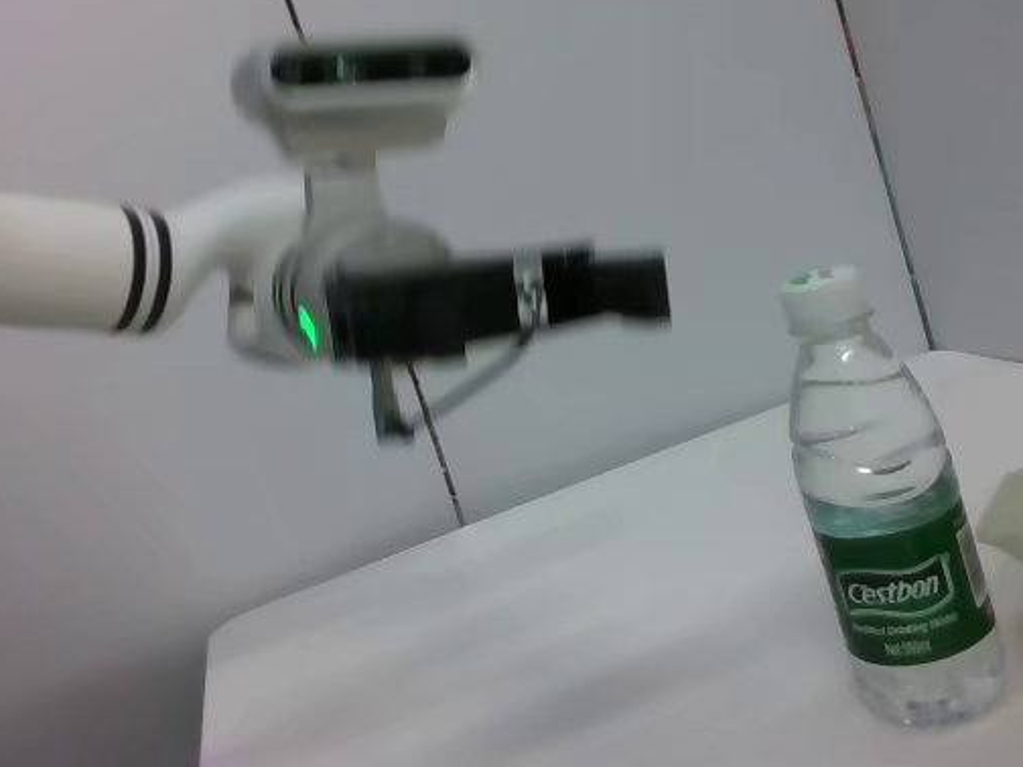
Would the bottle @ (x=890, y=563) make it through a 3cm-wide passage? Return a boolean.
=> false
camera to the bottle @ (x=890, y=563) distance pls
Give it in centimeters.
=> 46.1cm, roughly.
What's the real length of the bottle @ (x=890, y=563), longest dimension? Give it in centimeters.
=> It comes to about 17.9cm.
